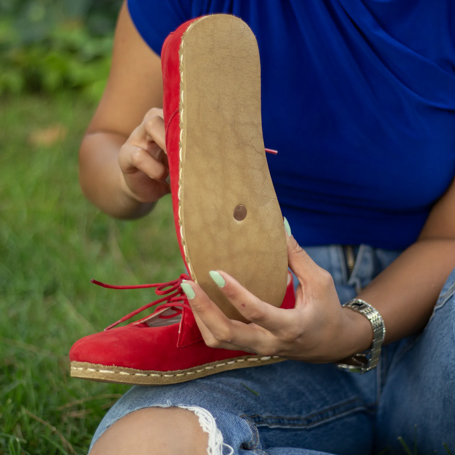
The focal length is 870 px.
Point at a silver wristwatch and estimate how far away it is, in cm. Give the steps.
Pixel: (377, 338)
Edges: (362, 373), (368, 304)
Apparent size = √((368 - 362)² + (373 - 304)²) = 69 px
True size ≈ 6.5 cm
Distance from the camera = focal length × true size / apparent size = 870 × 6.5 / 69 = 82.0 cm
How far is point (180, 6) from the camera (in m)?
0.841
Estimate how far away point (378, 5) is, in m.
0.808
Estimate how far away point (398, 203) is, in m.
0.856
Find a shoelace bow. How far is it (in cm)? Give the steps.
Pixel: (160, 289)
Edges: (92, 282), (185, 295)
Apparent size = √((185 - 92)² + (295 - 282)²) = 94 px
True size ≈ 8.5 cm
Distance from the camera = focal length × true size / apparent size = 870 × 8.5 / 94 = 78.7 cm
